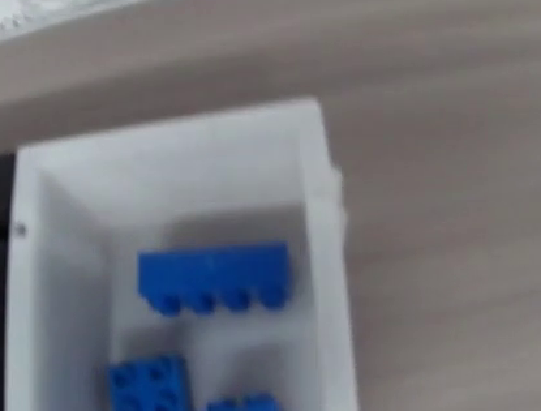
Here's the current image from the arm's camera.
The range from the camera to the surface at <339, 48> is 29.4 cm.
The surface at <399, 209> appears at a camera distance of 25.8 cm.
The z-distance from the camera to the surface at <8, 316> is 17.8 cm.
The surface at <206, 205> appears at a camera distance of 24.8 cm.
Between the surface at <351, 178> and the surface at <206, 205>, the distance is 7.3 cm.
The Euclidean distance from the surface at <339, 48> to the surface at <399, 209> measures 9.7 cm.
